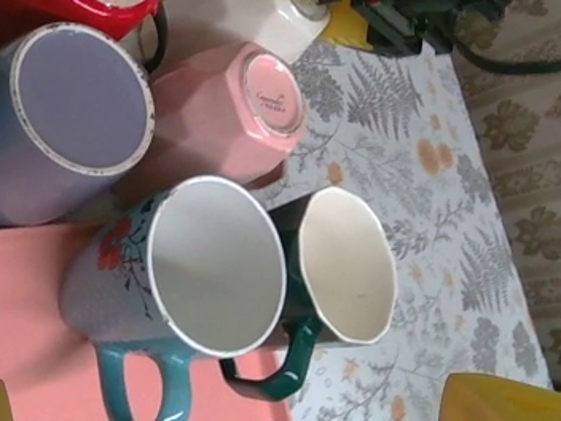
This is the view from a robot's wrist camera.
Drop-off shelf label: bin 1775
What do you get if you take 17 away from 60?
Taking 17 away from 60 leaves 43.

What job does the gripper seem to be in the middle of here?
It seems to be approaching a group of mugs, perhaps to pick one up or move it.

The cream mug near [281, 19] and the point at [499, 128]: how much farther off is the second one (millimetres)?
474mm

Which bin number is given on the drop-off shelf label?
The label gives bin 1775.

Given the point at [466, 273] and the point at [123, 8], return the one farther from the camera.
the point at [466, 273]

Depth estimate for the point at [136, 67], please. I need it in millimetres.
294mm

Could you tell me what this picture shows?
Several mugs, some upright and some upside down, are crowded together on a table with a leafy patterned covering, with yellow gripper tips at the bottom edge.

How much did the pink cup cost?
I can't tell its price from a photo.

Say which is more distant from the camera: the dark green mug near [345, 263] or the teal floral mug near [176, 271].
the dark green mug

